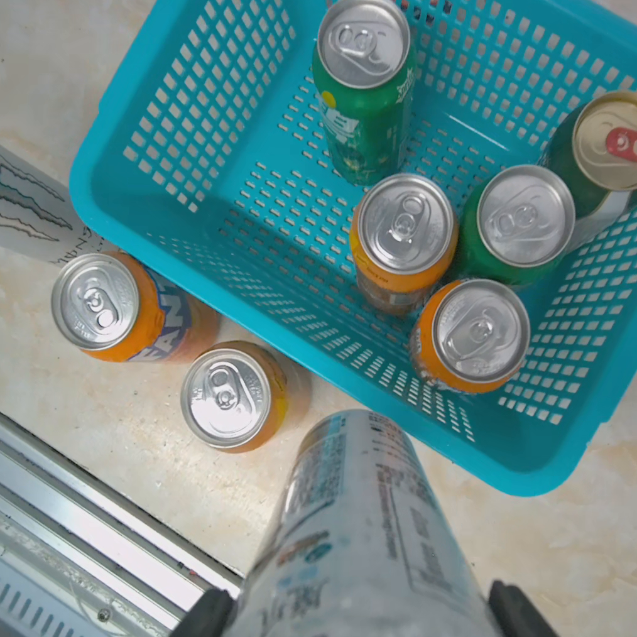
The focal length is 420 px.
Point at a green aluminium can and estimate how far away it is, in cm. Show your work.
Position in the image: (364, 56)
Edges: (319, 98), (417, 77)
Apparent size = √((417 − 319)² + (98 − 77)²) = 100 px
Physical size ≈ 6.0 cm
Depth = focal length × physical size ÷ apparent size = 420 × 6.0 ÷ 100 = 25.2 cm
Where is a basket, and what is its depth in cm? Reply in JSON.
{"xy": [205, 182], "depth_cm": 34.0}
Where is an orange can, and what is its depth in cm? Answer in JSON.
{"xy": [125, 313], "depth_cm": 24.8}
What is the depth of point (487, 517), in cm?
34.3
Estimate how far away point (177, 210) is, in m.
0.323
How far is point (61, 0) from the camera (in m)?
0.382
